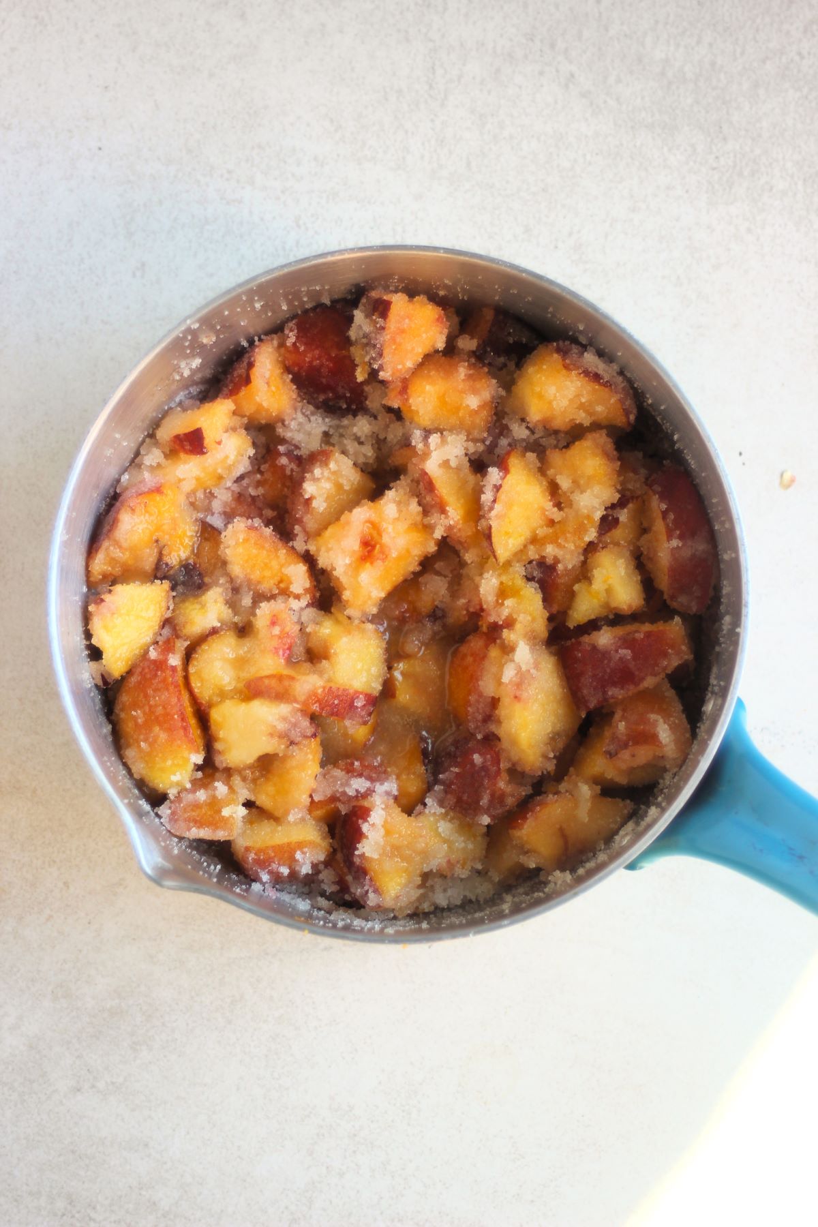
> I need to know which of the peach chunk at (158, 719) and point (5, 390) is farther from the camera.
Point (5, 390).
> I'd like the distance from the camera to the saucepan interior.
~359 millimeters.
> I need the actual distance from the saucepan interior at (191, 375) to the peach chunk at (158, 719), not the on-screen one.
~90 millimeters.
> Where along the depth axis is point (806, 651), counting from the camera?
~411 millimeters.
